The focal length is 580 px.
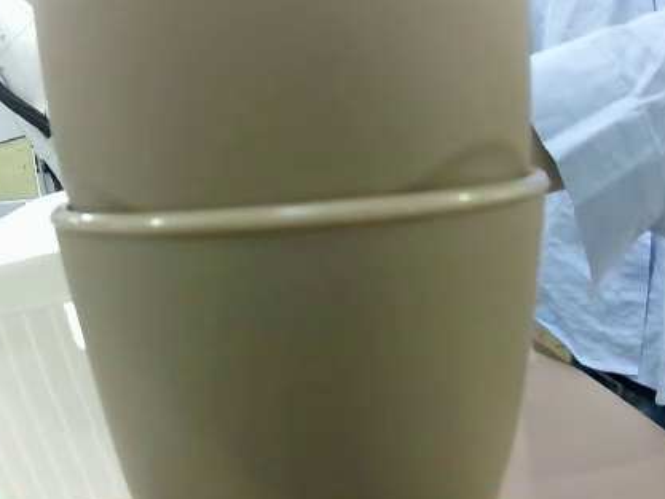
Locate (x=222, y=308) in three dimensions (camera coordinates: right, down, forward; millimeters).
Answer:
(-12, 6, 60)

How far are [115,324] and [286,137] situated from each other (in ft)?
0.100

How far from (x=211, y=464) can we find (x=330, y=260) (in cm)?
3.1

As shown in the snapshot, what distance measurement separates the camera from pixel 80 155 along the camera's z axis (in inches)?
2.46

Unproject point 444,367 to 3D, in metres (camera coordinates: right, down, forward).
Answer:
(0.013, 0.013, 0.066)

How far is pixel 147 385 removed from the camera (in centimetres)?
6.7

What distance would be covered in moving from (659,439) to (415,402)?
16.45 inches

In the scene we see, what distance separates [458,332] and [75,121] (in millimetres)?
50

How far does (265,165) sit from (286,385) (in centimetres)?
2.4

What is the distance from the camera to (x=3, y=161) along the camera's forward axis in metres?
2.859

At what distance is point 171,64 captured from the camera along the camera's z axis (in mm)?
55

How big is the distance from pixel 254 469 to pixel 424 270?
0.105 ft

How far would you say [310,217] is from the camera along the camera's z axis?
5.7 cm

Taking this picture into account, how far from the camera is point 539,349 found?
568mm

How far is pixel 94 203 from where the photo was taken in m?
0.063

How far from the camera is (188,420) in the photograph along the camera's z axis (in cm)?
6.6

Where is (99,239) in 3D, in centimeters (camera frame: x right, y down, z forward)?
(-2.6, -0.1, 6.2)

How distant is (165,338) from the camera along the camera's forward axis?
63mm
